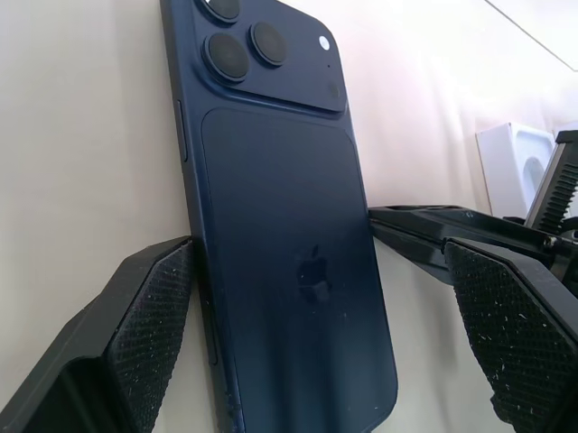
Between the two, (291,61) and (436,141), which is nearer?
(291,61)

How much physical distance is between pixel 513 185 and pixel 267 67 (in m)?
0.184

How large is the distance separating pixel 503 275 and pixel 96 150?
0.331 feet

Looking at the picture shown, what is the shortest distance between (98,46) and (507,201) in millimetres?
234

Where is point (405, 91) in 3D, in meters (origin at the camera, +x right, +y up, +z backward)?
(0.063, 0.068, -0.190)

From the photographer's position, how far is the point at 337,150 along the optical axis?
0.438 ft

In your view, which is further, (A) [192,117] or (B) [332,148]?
(B) [332,148]

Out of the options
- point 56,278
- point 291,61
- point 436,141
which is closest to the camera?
point 56,278

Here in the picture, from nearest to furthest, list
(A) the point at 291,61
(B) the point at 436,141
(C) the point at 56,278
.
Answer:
(C) the point at 56,278 < (A) the point at 291,61 < (B) the point at 436,141

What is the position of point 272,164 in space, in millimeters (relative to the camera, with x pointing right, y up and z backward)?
(-5, 17, -111)

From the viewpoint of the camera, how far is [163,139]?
10.1cm

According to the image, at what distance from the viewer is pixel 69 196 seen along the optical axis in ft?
0.285

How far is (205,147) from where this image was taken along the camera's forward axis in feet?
0.316

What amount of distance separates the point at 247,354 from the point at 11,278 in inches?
2.26

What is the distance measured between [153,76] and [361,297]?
99 millimetres

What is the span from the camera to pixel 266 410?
0.303ft

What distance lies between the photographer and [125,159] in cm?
9.5

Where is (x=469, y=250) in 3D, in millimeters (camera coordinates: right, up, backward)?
(44, -8, -87)

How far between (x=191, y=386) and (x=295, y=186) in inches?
2.61

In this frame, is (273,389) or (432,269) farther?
(432,269)

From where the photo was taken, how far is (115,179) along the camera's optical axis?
0.093 meters

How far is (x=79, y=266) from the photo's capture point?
3.38 inches

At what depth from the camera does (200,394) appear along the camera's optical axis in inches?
3.76
